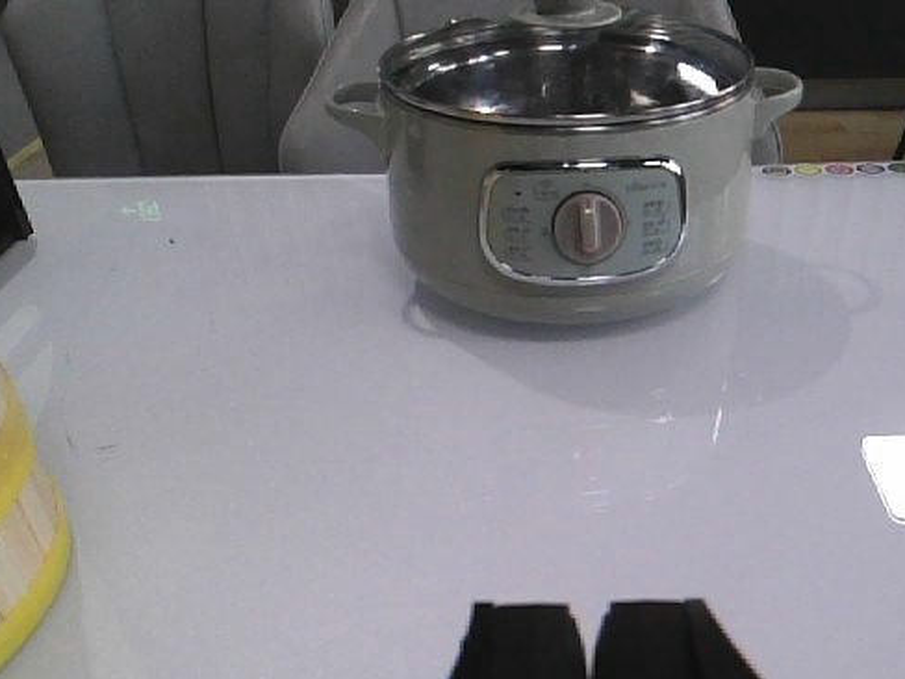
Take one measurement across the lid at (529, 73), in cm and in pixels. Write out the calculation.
Actual span: about 23.2 cm
Endpoints: (383, 81), (751, 61)
Span in pixels = sqrt((751 - 383)^2 + (81 - 61)^2) = 369 px
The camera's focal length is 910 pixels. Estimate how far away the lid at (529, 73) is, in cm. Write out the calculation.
Depth = focal length * actual span / span in pixels = 910 * 23.2 / 369 = 57.2 cm
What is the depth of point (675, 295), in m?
0.58
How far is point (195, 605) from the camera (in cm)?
40.8
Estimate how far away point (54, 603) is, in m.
0.41
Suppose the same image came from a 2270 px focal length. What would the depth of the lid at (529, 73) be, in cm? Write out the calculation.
Depth = focal length * actual span / span in pixels = 2270 * 23.2 / 369 = 142.7 cm
